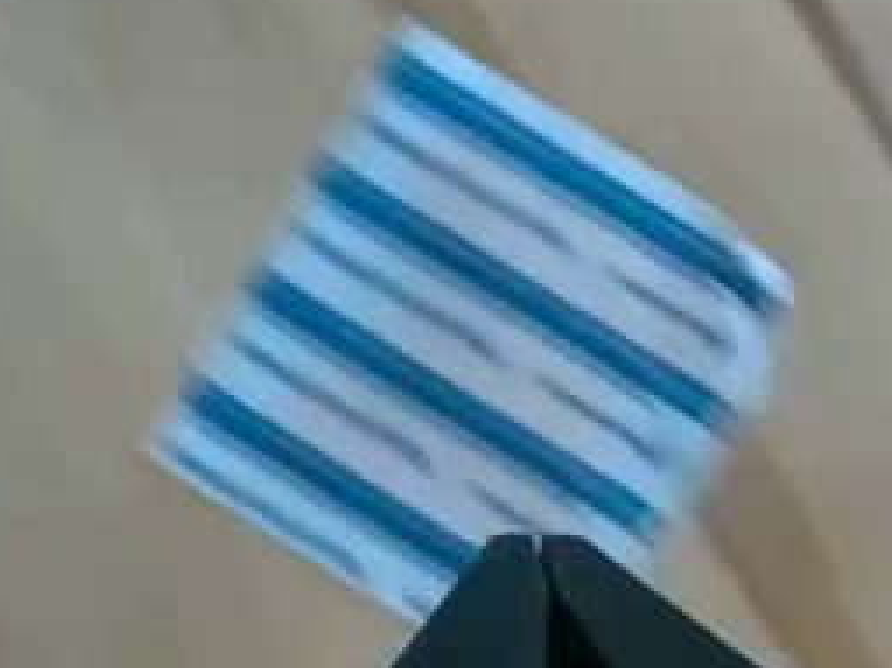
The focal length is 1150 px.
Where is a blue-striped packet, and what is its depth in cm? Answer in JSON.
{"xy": [477, 323], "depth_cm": 14.2}
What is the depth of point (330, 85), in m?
0.143
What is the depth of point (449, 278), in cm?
14.2
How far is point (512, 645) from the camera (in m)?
0.082
